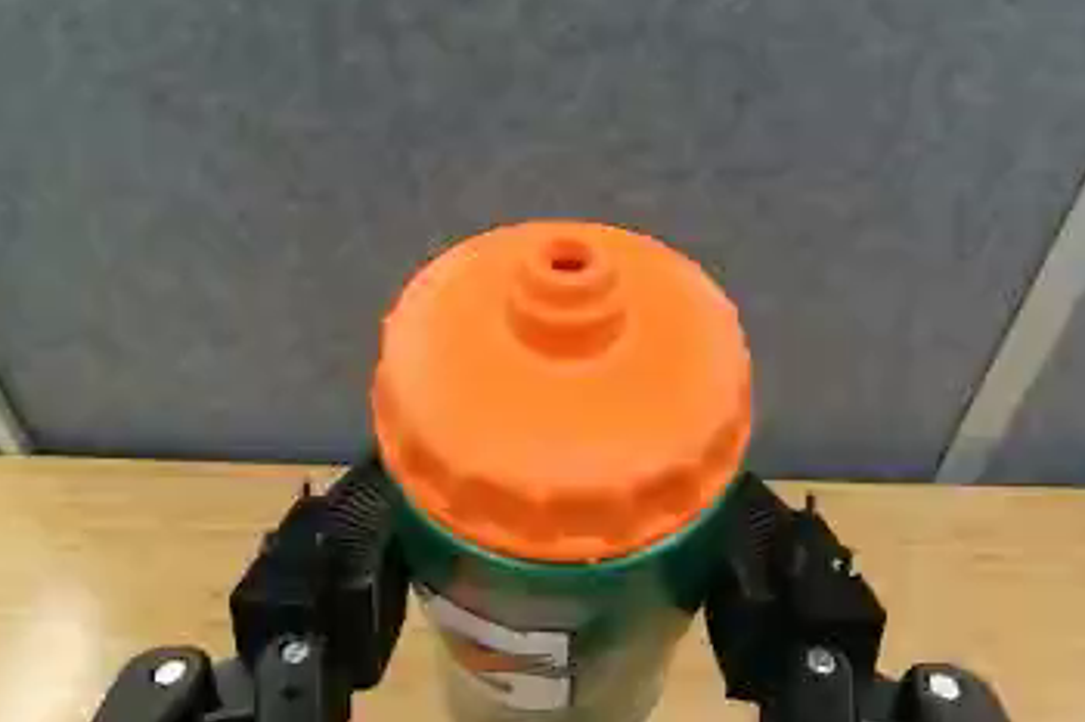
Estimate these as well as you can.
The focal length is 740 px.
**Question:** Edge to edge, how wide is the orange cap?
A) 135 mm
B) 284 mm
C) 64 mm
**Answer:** C

